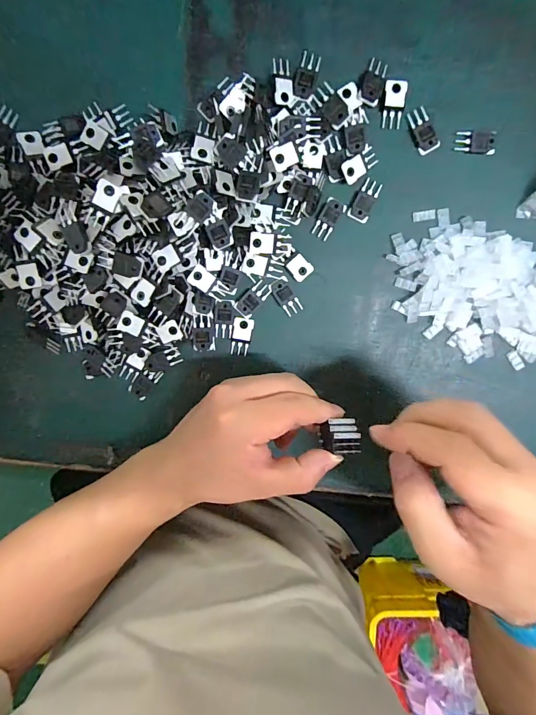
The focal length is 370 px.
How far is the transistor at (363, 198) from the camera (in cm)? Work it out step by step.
Opposite edges: (373, 179), (354, 220)
Physical size ~ 3.4 cm
Size in the image = sqrt((373 - 354)**2 + (220 - 179)**2) = 45 px
Distance = focal length * physical size / size in the image = 370 * 3.4 / 45 = 28.0 cm
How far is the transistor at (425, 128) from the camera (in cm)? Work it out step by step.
Opposite edges: (411, 110), (431, 152)
Physical size ~ 3.4 cm
Size in the image = sqrt((431 - 411)**2 + (152 - 110)**2) = 47 px
Distance = focal length * physical size / size in the image = 370 * 3.4 / 47 = 26.8 cm
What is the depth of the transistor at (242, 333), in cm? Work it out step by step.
Opposite edges: (245, 316), (237, 354)
Physical size ~ 3.1 cm
Size in the image = sqrt((245 - 237)**2 + (354 - 316)**2) = 39 px
Distance = focal length * physical size / size in the image = 370 * 3.1 / 39 = 29.4 cm
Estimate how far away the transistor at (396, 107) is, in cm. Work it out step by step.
Opposite edges: (397, 79), (389, 128)
Physical size ~ 3.6 cm
Size in the image = sqrt((397 - 389)**2 + (128 - 79)**2) = 50 px
Distance = focal length * physical size / size in the image = 370 * 3.6 / 50 = 26.6 cm
